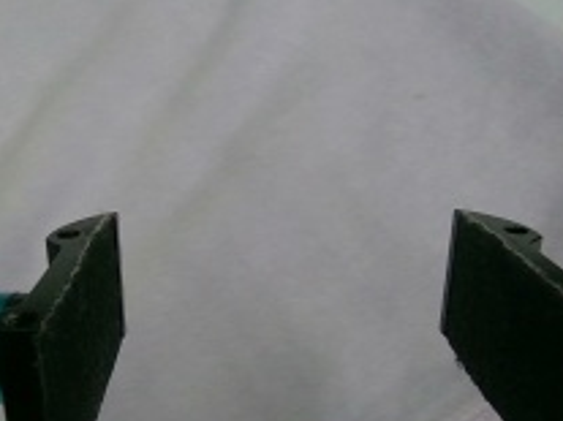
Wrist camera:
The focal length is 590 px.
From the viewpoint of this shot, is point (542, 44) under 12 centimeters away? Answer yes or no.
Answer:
No
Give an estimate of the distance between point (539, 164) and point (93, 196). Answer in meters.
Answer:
The actual distance between point (539, 164) and point (93, 196) is close to 0.149 meters.
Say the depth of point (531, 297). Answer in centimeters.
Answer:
Point (531, 297) has a depth from the camera of 8.3 centimeters.
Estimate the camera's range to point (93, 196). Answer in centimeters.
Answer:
The depth of point (93, 196) is 19.6 centimeters.
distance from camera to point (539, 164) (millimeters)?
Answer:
The distance from the camera to point (539, 164) is 204 millimeters.
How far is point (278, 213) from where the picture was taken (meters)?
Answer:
Point (278, 213) is at a depth of 0.193 meters.
